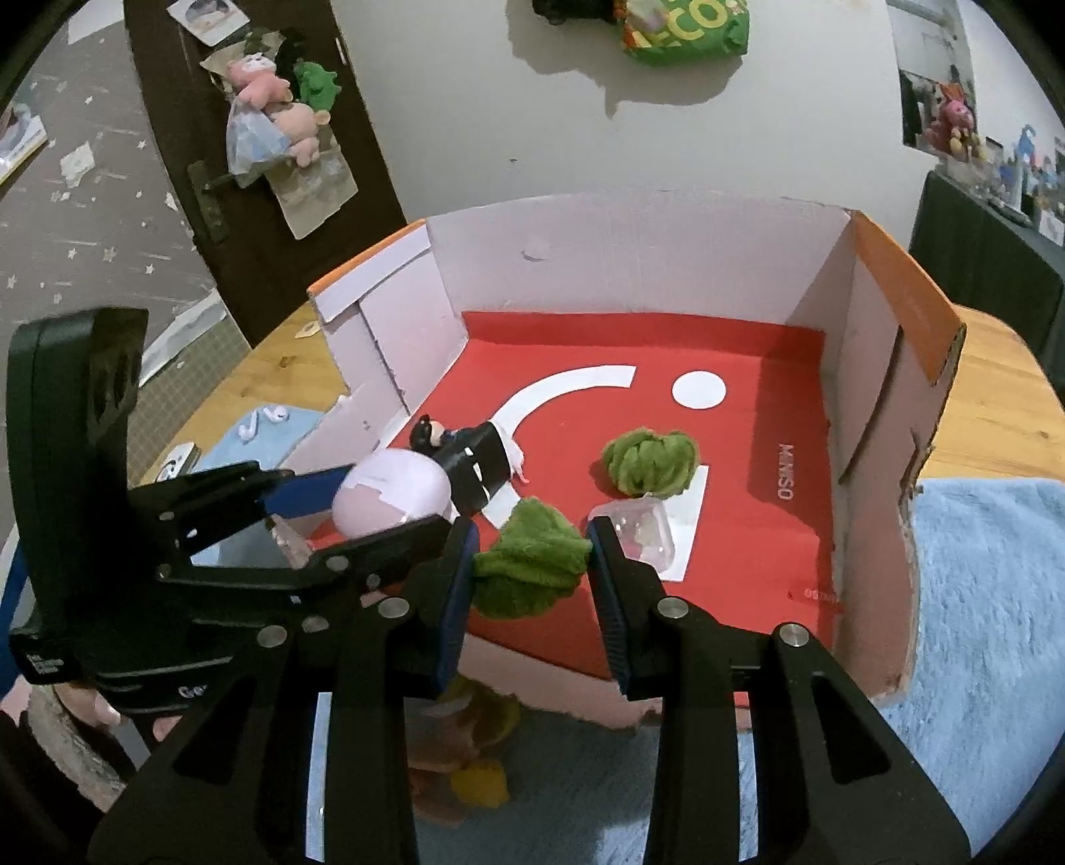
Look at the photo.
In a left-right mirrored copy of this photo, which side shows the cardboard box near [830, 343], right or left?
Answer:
left
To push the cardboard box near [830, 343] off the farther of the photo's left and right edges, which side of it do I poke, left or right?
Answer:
right
